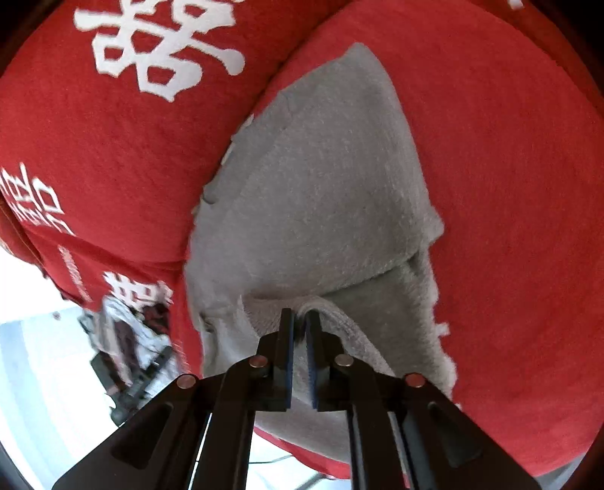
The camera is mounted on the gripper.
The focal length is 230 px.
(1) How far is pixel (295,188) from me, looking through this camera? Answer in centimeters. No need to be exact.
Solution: about 17 cm
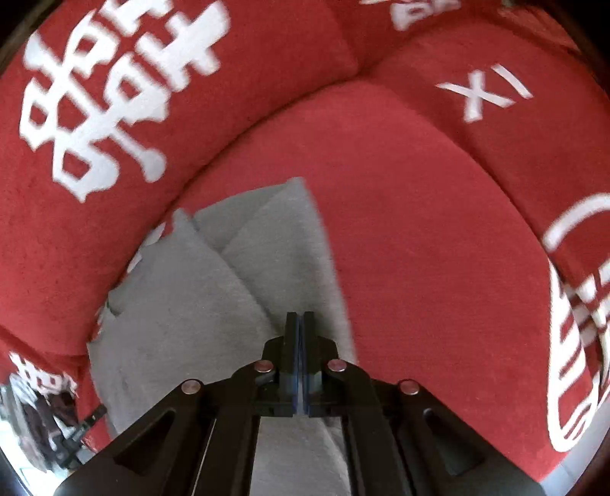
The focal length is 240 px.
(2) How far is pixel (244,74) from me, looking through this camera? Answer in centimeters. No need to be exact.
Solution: about 15 cm
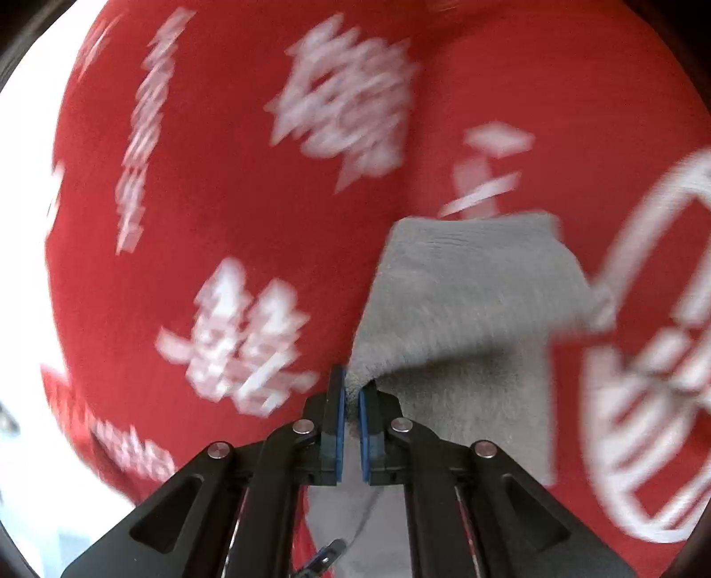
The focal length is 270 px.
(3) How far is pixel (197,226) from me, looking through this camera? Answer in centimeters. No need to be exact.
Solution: about 26 cm
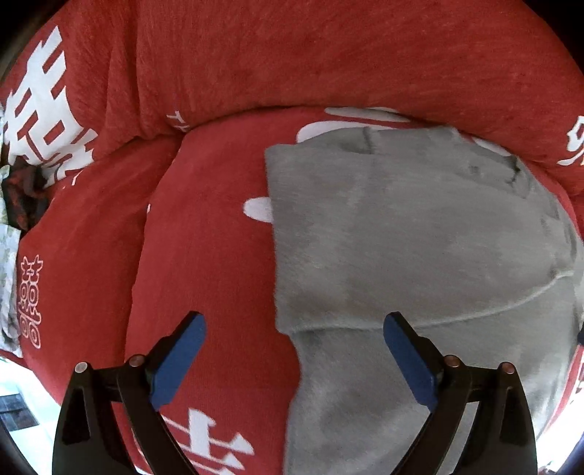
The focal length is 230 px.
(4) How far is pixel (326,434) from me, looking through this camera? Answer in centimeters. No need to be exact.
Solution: about 12 cm
